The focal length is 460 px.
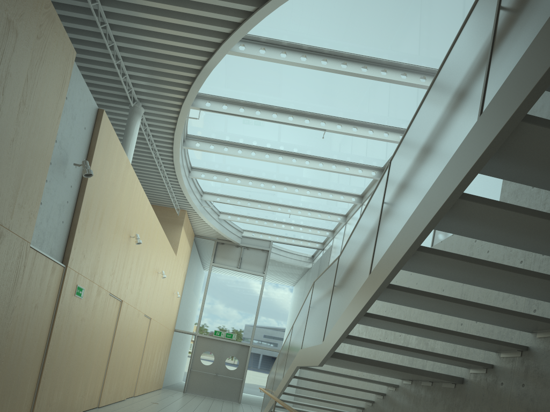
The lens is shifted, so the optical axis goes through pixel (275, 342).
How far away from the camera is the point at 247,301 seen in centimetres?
1662

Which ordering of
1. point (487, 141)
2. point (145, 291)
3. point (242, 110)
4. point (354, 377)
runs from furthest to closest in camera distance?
point (145, 291), point (242, 110), point (354, 377), point (487, 141)

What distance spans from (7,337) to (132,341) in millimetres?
5526

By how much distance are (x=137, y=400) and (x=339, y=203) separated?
7.52 meters

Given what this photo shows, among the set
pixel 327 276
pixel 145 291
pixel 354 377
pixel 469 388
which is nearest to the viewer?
pixel 469 388

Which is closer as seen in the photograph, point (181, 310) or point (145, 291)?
point (145, 291)

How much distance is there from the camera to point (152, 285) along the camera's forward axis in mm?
10976

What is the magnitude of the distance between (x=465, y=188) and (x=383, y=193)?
150 cm

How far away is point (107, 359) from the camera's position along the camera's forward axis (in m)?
8.40

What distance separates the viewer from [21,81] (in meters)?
3.89

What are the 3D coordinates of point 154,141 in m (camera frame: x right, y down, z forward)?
(-2.42, -4.05, 9.19)

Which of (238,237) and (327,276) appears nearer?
(327,276)

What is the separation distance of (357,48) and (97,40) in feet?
11.8

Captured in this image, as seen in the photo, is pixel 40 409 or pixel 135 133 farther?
pixel 135 133

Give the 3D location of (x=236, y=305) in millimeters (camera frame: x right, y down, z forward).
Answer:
(-1395, -1343, 16575)

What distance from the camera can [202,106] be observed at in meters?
8.17

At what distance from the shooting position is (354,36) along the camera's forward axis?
622cm

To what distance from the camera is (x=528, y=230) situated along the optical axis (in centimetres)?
263

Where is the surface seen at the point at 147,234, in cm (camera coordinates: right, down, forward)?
(-263, -223, 940)

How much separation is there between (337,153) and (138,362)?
6.69 meters

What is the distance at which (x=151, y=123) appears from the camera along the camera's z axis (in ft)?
27.5

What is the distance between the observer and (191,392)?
53.5 feet

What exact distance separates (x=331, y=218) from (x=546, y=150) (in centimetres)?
1180
